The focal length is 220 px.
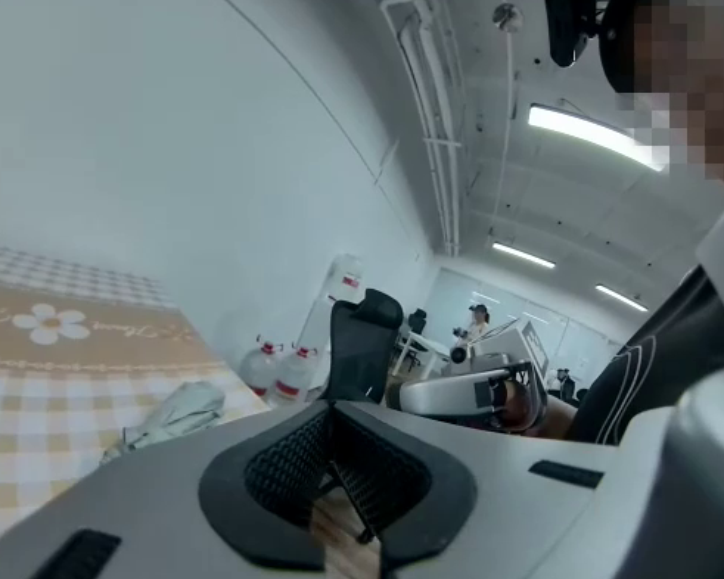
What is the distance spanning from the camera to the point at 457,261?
16.440 ft

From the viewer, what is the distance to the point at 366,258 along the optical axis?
97.79 inches

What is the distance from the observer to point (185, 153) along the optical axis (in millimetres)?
720

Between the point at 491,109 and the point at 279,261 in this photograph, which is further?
the point at 491,109

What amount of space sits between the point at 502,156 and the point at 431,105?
1.988m

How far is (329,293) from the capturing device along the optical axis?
75.75 inches

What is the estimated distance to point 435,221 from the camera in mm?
4282

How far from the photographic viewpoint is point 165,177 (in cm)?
68.6

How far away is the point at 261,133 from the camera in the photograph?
3.301ft

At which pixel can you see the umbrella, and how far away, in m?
(176,414), 0.206 m

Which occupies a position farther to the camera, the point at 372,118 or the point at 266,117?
the point at 372,118

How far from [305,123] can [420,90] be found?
1.056 m

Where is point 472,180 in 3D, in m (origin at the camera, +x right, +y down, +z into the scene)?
(2.022, -1.939, 3.625)

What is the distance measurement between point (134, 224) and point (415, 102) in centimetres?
306.6

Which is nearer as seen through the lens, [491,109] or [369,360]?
[369,360]

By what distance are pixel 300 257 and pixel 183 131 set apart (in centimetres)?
110.2

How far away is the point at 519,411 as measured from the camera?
0.168 meters

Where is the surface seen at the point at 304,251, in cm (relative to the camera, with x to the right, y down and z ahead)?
(-43.4, -29.4, 163.2)
